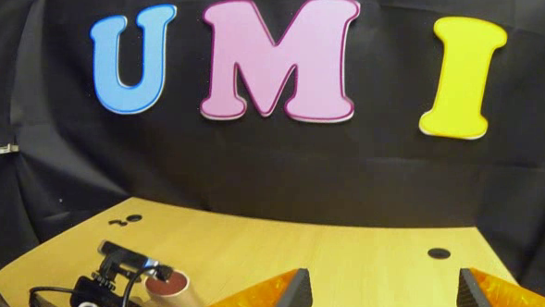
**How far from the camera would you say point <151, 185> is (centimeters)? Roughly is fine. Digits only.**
89

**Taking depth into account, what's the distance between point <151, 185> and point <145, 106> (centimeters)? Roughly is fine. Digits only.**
28

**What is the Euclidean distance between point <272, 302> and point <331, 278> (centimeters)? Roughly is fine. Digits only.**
46

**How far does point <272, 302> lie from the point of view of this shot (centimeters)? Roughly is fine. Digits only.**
11

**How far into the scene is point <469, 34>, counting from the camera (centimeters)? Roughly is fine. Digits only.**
49

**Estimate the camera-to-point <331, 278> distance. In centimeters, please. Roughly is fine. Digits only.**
52

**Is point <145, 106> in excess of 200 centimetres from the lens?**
no

